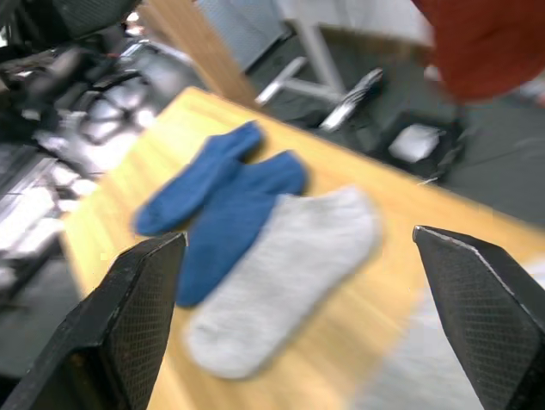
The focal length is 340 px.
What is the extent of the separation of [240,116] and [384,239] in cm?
25.3

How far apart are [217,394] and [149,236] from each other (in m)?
0.19

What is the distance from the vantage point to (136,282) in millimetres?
68

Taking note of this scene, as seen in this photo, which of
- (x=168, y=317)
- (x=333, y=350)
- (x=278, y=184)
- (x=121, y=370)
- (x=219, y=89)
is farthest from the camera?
(x=219, y=89)

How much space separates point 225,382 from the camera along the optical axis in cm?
25.0

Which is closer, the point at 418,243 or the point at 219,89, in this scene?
the point at 418,243

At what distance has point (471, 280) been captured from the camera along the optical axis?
74mm

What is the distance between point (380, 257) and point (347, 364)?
76mm

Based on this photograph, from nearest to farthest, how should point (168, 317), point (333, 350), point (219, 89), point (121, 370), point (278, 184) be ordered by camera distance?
point (121, 370) < point (168, 317) < point (333, 350) < point (278, 184) < point (219, 89)

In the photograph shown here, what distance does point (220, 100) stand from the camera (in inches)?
18.53

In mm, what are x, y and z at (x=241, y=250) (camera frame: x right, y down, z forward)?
(-28, 40, 299)

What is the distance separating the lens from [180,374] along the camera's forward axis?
0.883ft

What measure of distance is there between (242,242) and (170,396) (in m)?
0.14

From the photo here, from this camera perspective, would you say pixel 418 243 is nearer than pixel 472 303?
No

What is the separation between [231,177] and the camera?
1.171ft

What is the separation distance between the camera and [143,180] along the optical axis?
0.45m

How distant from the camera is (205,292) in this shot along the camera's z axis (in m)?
0.29

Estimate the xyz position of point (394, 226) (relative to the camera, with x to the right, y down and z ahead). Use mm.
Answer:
(91, 16, 250)

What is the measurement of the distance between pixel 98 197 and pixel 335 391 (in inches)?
16.54

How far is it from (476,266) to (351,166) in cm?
23.0

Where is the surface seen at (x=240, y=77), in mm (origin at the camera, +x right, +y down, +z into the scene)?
(-46, -181, 477)

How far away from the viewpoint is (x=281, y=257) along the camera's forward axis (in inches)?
10.87
